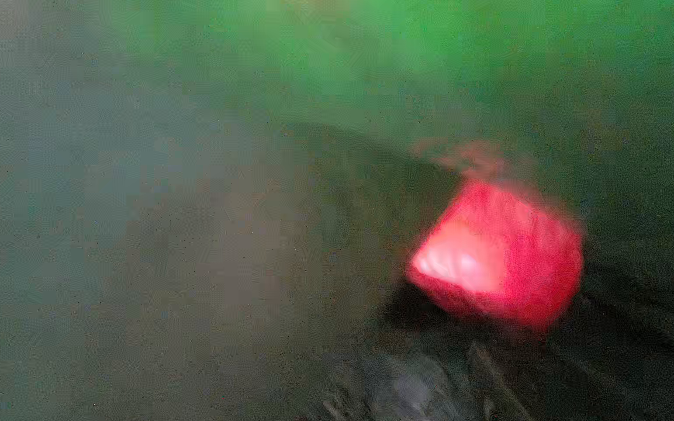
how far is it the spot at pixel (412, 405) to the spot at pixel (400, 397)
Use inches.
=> 0.2 inches
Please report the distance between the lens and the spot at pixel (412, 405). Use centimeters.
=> 12.5 centimeters
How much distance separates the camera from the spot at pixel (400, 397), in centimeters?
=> 12.7 centimeters
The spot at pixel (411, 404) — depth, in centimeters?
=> 12.5 centimeters
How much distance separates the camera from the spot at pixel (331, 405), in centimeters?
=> 7.5 centimeters
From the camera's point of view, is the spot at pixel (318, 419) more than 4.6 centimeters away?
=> Yes
